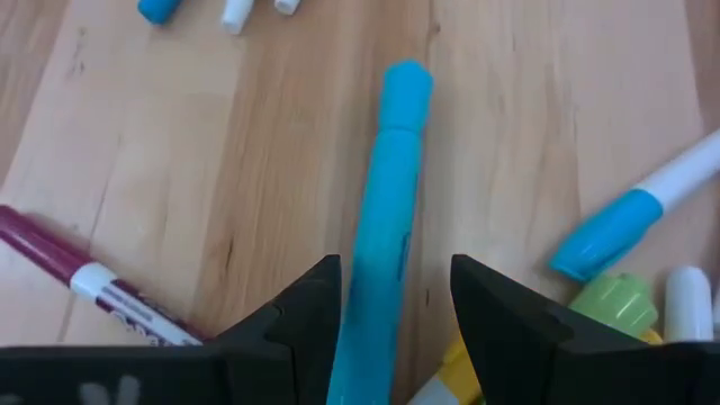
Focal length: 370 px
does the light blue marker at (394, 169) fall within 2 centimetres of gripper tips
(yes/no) no
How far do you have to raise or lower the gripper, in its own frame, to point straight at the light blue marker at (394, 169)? up by 2.4 centimetres
